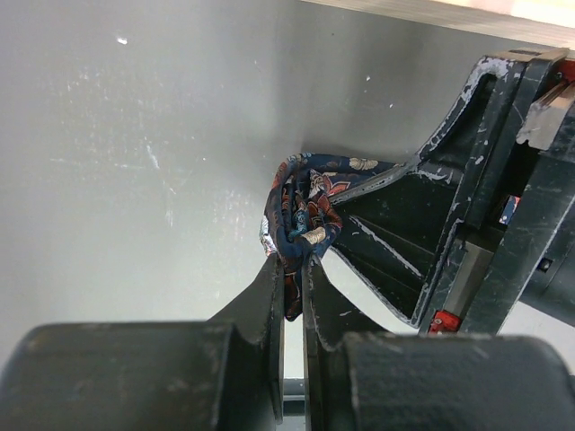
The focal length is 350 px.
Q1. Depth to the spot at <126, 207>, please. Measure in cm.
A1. It's 20.8 centimeters away.

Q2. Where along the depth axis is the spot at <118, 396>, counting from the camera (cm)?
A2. About 3.0 centimeters from the camera.

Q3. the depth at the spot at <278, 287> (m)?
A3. It's 0.106 meters away.

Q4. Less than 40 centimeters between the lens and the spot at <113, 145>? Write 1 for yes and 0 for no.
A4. 1

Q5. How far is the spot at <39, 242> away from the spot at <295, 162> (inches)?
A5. Estimated: 6.4 inches.

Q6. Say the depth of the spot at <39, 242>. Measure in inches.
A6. Close to 8.2 inches.

